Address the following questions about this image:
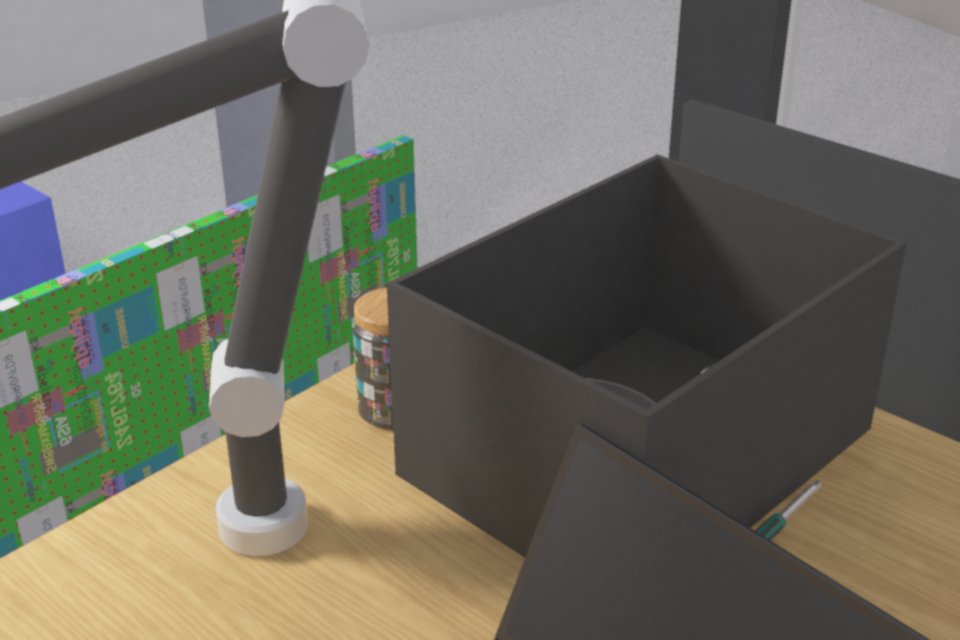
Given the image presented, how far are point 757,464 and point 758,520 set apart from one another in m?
0.08

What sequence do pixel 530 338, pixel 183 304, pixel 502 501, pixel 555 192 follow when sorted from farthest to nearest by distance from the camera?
pixel 555 192
pixel 183 304
pixel 530 338
pixel 502 501

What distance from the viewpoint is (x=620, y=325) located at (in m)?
1.47

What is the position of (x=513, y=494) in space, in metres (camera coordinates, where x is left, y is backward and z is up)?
(-0.030, -1.146, -0.156)

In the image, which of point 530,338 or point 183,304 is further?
point 183,304

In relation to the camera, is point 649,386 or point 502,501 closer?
point 502,501

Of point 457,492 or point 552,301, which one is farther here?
point 552,301

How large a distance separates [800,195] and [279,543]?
917 mm

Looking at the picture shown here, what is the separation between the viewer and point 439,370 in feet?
3.79

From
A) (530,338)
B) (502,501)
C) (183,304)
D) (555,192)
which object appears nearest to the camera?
(502,501)

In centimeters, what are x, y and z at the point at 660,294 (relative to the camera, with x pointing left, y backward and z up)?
(-20.8, -147.3, 2.9)

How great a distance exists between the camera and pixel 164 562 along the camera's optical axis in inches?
45.95

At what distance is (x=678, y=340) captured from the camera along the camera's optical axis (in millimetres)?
1481

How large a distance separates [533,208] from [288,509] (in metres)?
2.53

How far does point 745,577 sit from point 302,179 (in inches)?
17.73

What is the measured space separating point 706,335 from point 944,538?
36.1 centimetres

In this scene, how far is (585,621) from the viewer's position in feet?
3.31

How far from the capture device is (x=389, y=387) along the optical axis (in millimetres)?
1306

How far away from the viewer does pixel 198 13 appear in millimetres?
4543

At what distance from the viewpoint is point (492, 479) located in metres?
1.16

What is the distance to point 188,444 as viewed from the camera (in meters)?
1.62

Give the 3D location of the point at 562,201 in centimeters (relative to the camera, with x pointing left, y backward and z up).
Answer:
(-8.4, -130.5, 12.1)

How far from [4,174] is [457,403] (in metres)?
0.44
